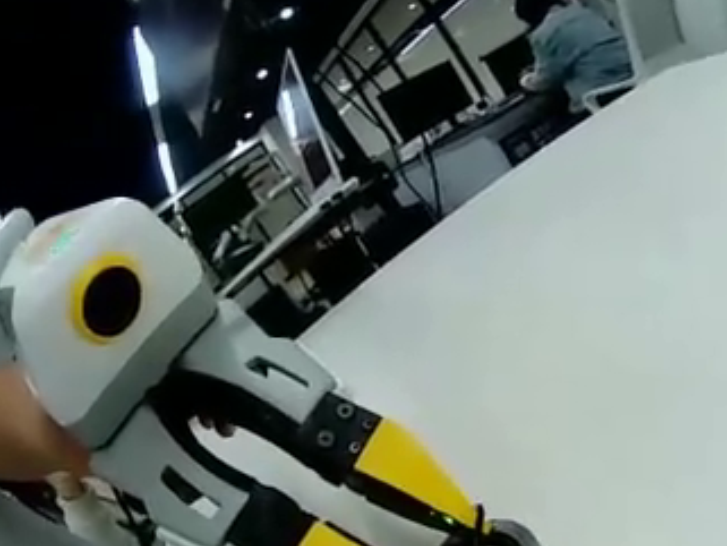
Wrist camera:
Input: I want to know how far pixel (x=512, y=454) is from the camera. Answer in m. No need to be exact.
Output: 0.18 metres
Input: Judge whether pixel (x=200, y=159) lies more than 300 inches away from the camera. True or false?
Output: false
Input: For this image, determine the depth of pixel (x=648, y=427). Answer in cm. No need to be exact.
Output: 14 centimetres
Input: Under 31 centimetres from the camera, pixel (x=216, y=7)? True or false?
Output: false
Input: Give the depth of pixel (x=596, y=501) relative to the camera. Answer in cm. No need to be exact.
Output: 13 centimetres
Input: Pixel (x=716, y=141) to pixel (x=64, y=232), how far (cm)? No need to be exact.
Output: 47 centimetres
